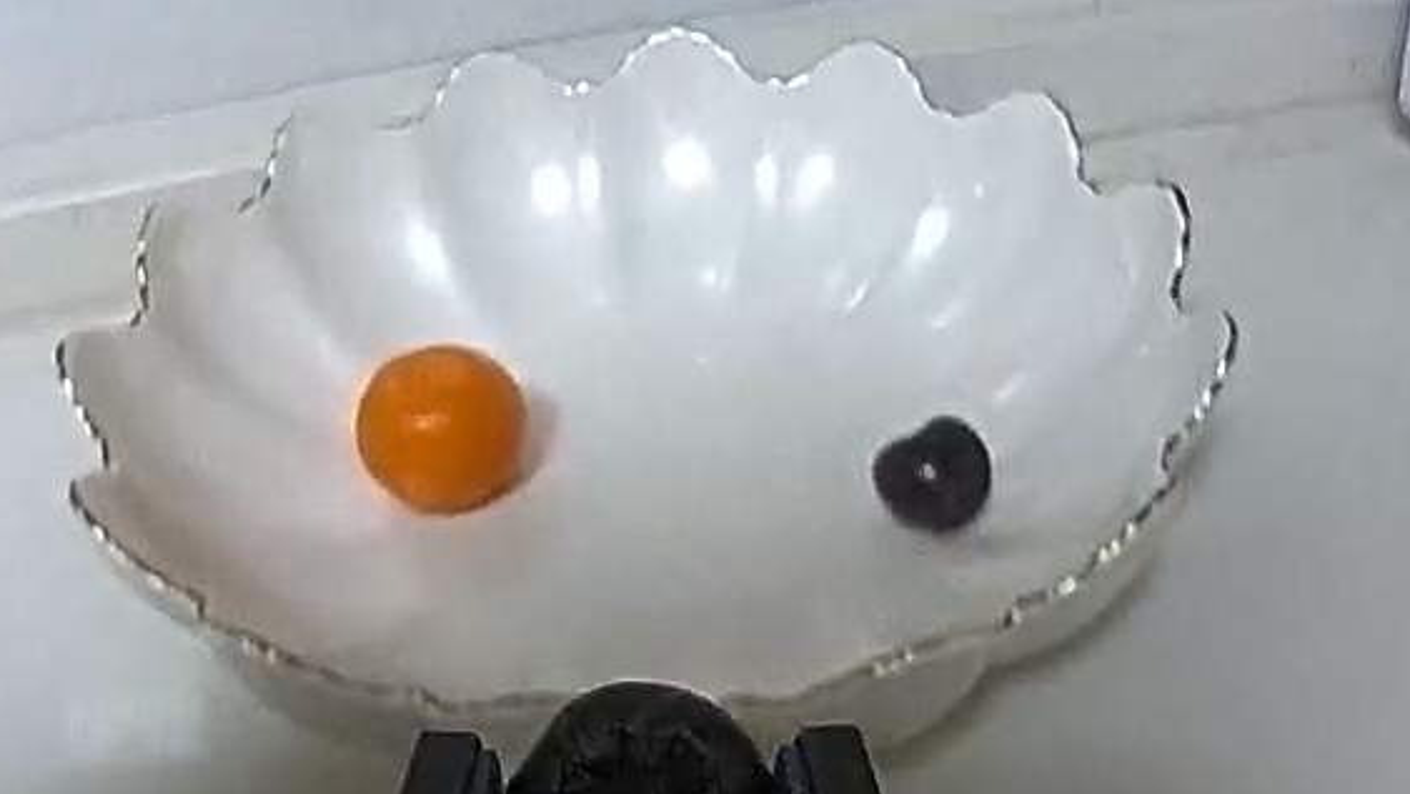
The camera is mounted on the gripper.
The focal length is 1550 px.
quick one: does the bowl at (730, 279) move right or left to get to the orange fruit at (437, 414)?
left
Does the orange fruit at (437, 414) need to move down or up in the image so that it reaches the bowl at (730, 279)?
up
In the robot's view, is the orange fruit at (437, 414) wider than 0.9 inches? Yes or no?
yes
